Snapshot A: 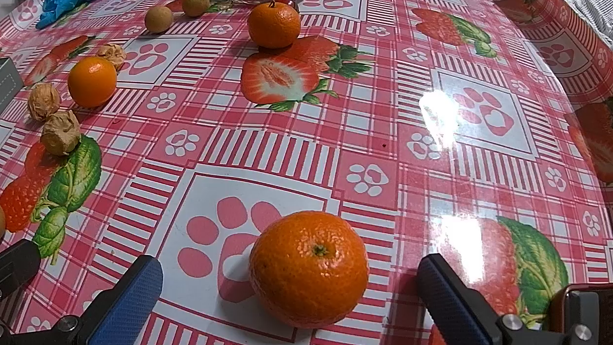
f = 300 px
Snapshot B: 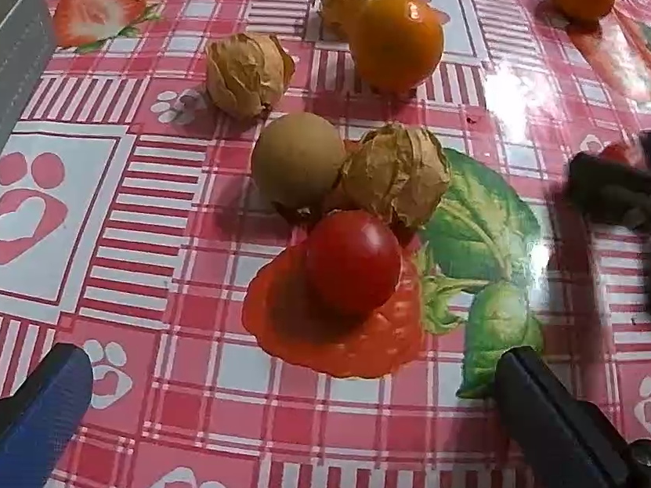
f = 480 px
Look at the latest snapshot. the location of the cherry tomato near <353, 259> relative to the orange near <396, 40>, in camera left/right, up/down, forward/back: 20 millimetres left, 67 millimetres down and 36 millimetres back
